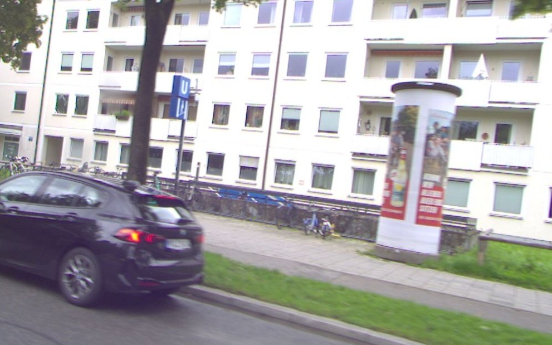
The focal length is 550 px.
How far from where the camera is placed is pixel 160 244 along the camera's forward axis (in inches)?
243

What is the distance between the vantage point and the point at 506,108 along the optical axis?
1097 inches

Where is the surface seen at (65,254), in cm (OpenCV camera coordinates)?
(-245, 92, 611)

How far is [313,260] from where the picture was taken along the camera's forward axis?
11379 millimetres

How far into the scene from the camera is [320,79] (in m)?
30.8

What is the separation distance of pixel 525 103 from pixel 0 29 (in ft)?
74.2

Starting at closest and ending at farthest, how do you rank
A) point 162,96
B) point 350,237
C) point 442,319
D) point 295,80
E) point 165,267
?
point 165,267, point 442,319, point 350,237, point 295,80, point 162,96

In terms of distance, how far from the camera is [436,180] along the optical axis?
1312cm

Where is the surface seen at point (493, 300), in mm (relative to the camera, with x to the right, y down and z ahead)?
(3612, 2075, 9877)

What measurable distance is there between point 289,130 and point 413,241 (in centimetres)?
1894

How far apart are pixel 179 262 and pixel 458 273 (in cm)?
796

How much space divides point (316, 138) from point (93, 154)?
15645mm

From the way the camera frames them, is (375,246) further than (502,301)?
Yes

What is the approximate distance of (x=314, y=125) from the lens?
30.7 metres

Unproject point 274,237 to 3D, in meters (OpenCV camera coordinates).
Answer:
(-0.07, 1.65, 14.66)

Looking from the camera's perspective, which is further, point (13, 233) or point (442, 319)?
point (442, 319)

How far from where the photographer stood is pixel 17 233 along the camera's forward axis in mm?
6382

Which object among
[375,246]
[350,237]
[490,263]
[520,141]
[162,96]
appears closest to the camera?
[490,263]

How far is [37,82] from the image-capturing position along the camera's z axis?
127 ft

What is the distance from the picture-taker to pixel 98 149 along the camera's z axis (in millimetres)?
36740

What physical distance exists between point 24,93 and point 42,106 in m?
2.19

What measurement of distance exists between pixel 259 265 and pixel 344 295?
2.07 meters

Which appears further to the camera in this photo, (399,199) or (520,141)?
(520,141)
